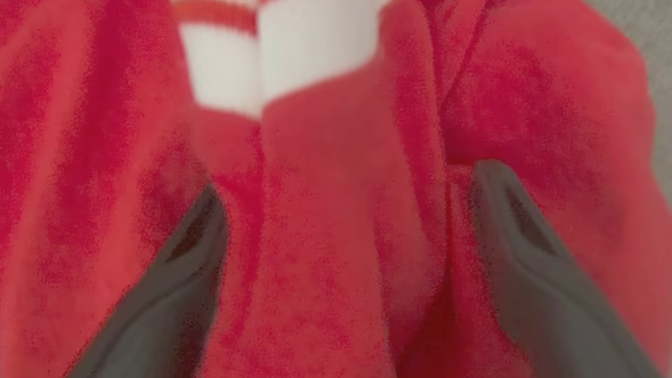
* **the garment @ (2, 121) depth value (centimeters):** 12.6
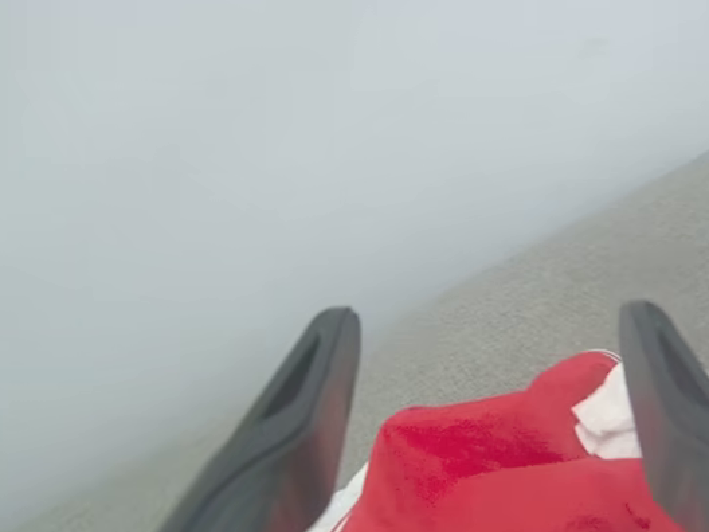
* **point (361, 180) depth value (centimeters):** 57.2
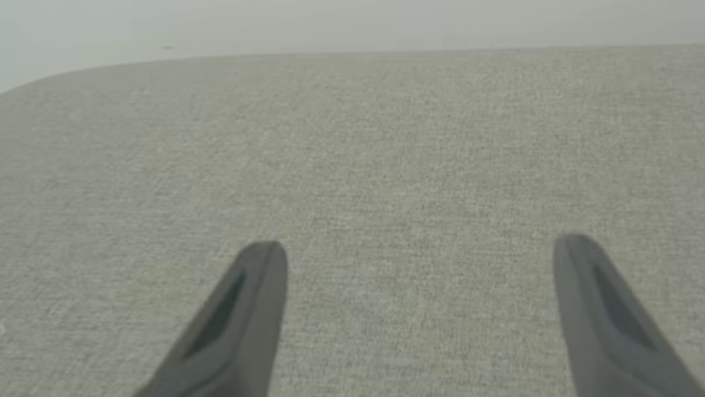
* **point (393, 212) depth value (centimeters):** 26.4
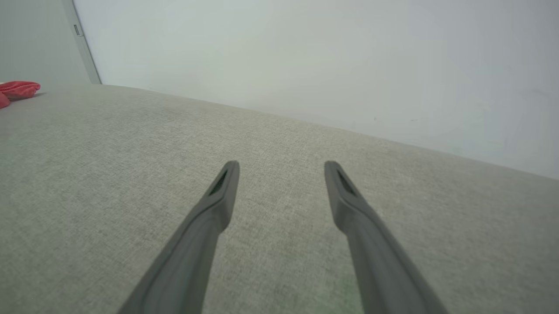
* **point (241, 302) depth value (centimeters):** 10.1
